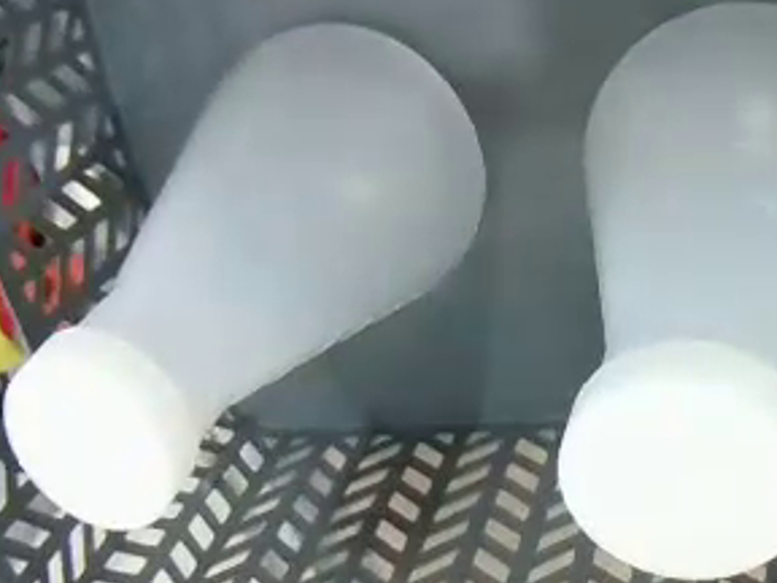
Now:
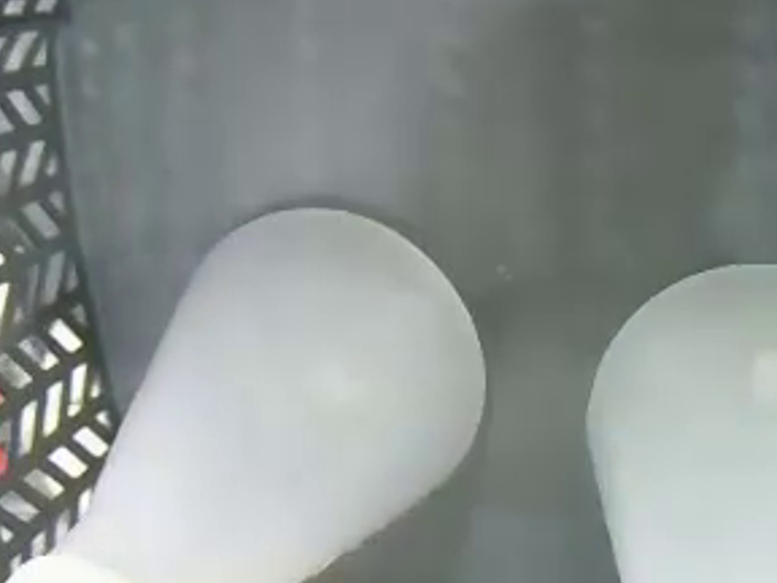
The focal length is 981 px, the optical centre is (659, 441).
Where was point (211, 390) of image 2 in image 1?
[213, 184]
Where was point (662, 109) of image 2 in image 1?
out of view
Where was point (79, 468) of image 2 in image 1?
hidden
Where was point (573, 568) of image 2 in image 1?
[592, 339]
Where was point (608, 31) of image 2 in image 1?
out of view
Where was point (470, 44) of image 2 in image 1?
out of view
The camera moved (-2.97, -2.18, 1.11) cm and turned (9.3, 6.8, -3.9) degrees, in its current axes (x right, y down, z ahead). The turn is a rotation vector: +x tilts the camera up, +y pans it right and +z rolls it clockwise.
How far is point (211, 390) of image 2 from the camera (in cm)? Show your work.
In image 1: (213, 184)
Lens distortion: too large to triangulate
Depth by eye ≈ 17.5 cm
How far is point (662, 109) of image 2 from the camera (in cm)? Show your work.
In image 1: out of view, so can't triangulate
Depth by eye ≈ 21.8 cm
